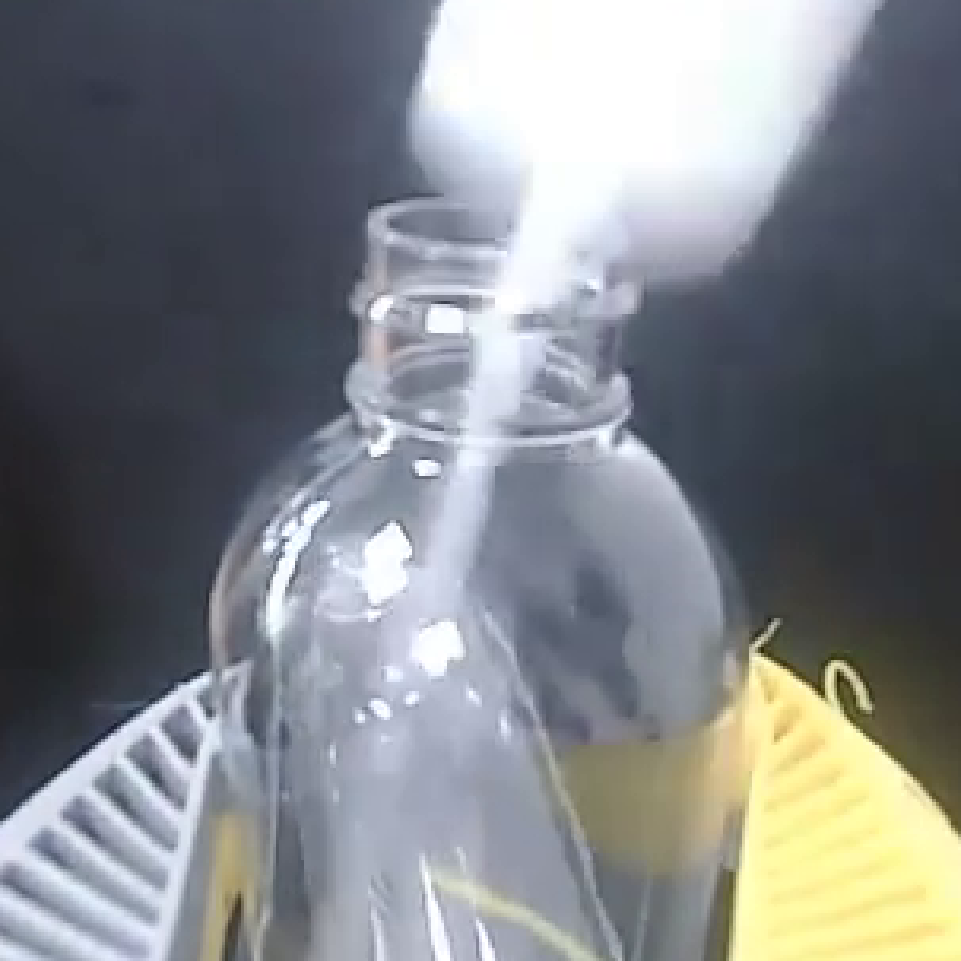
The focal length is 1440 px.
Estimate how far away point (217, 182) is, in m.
0.409
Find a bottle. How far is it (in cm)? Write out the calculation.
Position in the image: (480, 772)
Edges: (219, 738), (739, 741)
Apparent size = √((739 - 219)² + (741 - 738)²) = 520 px
Physical size ≈ 4.0 cm
Distance = focal length · physical size / apparent size = 1440 · 4.0 / 520 = 11.1 cm
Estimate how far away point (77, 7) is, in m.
0.484
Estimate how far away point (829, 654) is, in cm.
29.4
